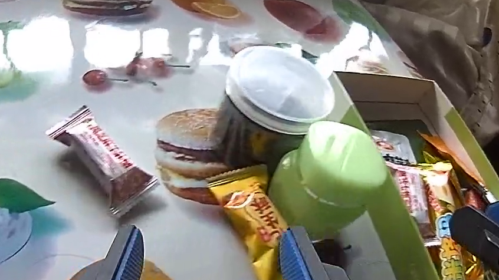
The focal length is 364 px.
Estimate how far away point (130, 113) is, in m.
0.252
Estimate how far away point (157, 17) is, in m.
0.336
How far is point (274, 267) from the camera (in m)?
0.187
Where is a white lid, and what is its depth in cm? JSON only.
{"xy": [279, 95], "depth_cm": 20.8}
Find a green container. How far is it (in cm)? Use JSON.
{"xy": [329, 178], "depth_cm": 17.5}
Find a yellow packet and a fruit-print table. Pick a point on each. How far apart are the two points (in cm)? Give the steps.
Yellow packet: at (256, 225), depth: about 19.7 cm
Fruit-print table: at (23, 54), depth: about 26.5 cm
Offset in the image plane: about 21.4 cm
Depth offset = 26.5 - 19.7 = 6.8 cm
Distance = sqrt(offset in the image plane^2 + depth offset^2) = sqrt(21.4^2 + 6.8^2) = 22.5 cm
